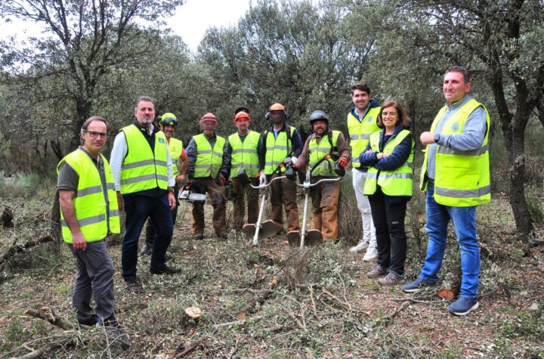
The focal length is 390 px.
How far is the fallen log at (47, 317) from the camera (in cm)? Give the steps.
Edge pixels: (27, 309), (73, 328)
Physical size ~ 39.9 cm
Size in the image = sqrt((73 - 27)**2 + (328 - 309)**2) = 50 px
Depth = focal length * physical size / size in the image = 390 * 39.9 / 50 = 311.2 cm
